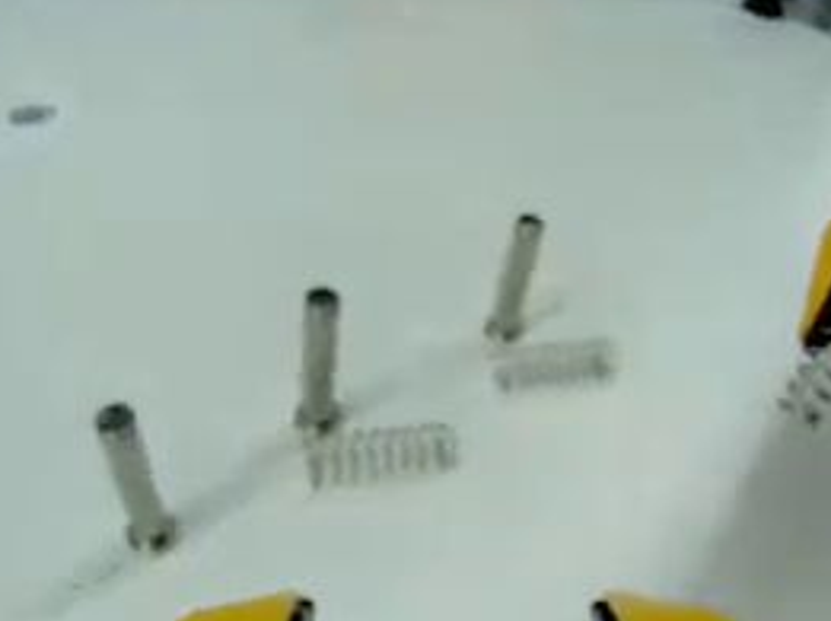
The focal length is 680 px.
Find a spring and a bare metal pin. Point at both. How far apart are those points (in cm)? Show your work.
Spring: at (390, 453), depth ≈ 23.4 cm
Bare metal pin: at (319, 412), depth ≈ 23.4 cm
Gap across the image ≈ 2.9 cm
Depth gap = 23.4 − 23.4 = 0.0 cm
Total distance = √(gap across the image² + depth gap²) = √(2.9² + 0.0²) = 2.9 cm
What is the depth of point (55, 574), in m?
0.17
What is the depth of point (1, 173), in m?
0.34
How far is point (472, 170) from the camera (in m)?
0.42
